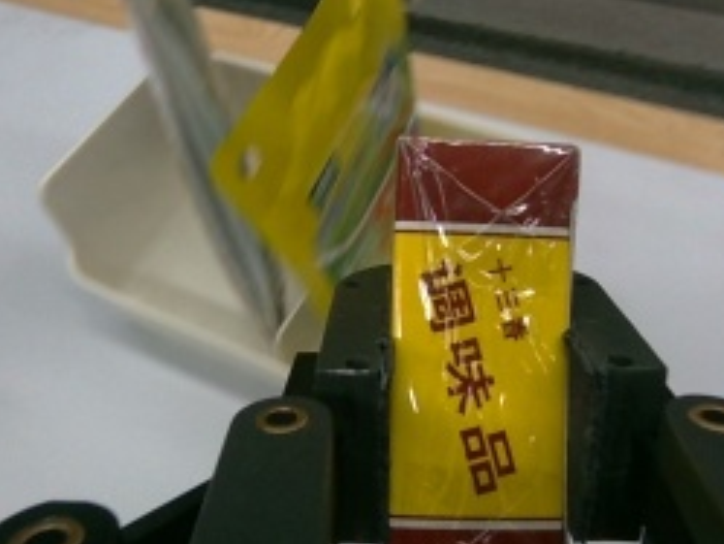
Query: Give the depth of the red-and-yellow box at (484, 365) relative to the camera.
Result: 8.2cm.
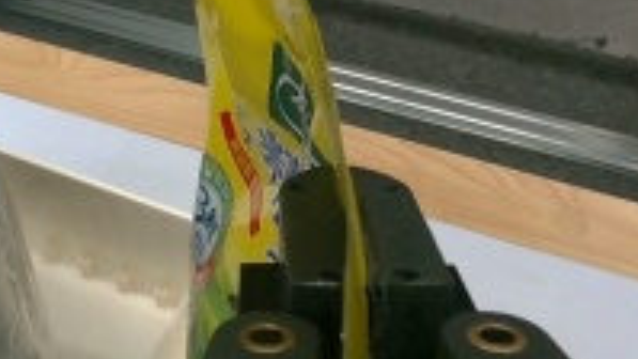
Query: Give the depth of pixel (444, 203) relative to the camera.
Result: 47.3cm.
